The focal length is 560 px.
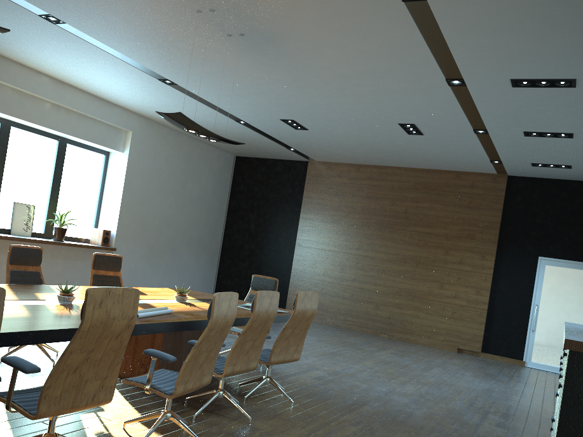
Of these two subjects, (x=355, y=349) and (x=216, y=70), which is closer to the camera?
(x=216, y=70)

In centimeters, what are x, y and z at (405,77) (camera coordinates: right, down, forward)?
(134, -165, 669)

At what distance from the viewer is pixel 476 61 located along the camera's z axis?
232 inches

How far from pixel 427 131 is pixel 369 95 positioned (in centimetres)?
182

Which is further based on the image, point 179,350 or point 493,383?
point 493,383

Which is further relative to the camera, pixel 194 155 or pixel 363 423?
pixel 194 155

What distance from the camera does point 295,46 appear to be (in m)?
6.28

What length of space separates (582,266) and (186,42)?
8365 mm

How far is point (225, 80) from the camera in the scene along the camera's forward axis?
7986mm

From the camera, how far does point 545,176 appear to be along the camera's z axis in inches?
435

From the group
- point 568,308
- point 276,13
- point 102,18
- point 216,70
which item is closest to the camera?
point 276,13

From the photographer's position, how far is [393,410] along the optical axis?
230 inches

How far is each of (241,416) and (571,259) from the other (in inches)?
329

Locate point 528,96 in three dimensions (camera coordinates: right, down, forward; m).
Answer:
(2.78, -1.42, 6.71)

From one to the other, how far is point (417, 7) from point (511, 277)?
767cm

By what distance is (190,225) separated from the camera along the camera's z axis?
42.8ft

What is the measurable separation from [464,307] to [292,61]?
6882mm

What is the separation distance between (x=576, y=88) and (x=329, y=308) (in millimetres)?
7642

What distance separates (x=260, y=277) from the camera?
736 centimetres

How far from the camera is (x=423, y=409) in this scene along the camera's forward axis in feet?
19.9

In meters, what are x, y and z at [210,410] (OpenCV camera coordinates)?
(-0.71, 1.68, 4.84)

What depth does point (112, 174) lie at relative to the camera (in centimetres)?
1115

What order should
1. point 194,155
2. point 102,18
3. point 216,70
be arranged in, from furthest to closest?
point 194,155 → point 216,70 → point 102,18
